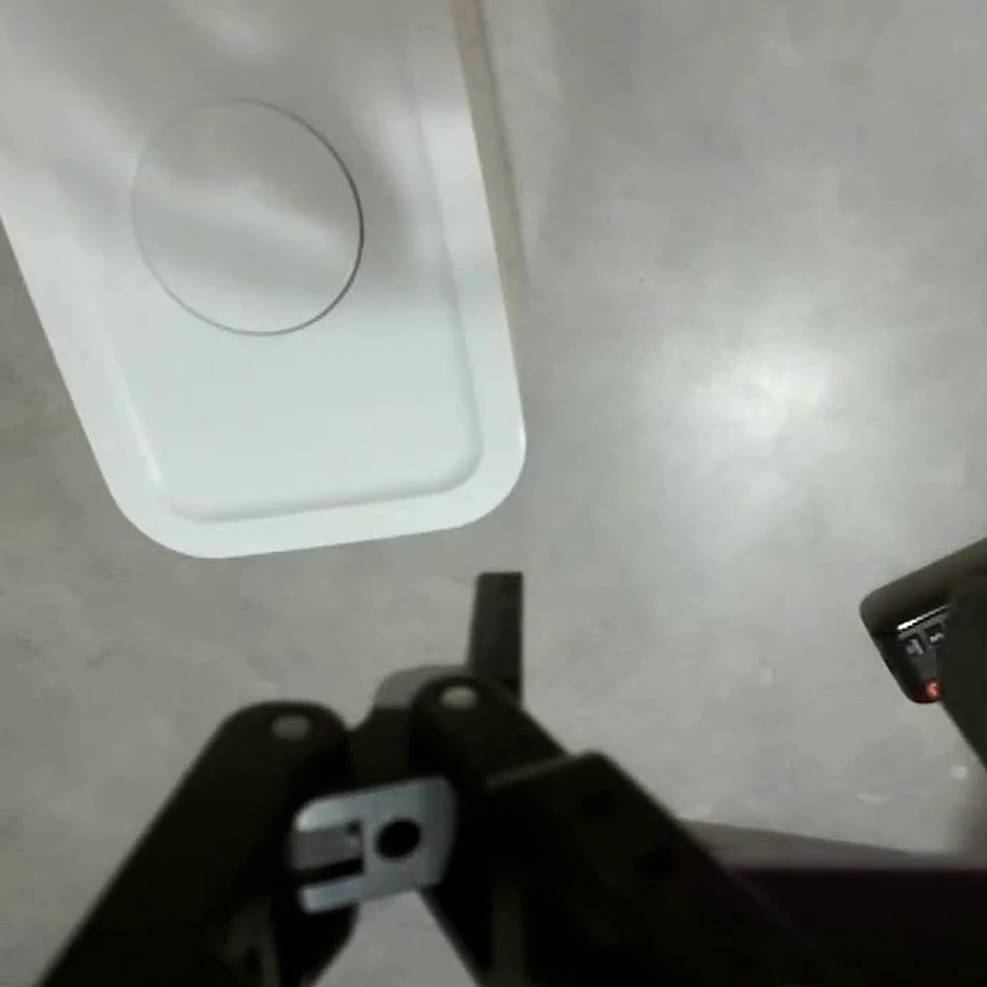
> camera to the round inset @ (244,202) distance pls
22.5 cm.
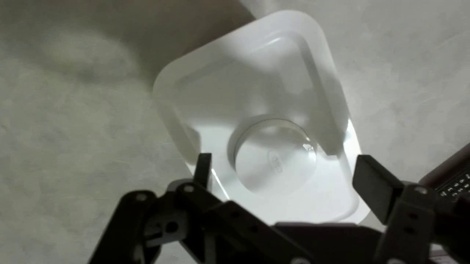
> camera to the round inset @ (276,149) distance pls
17.2 cm.
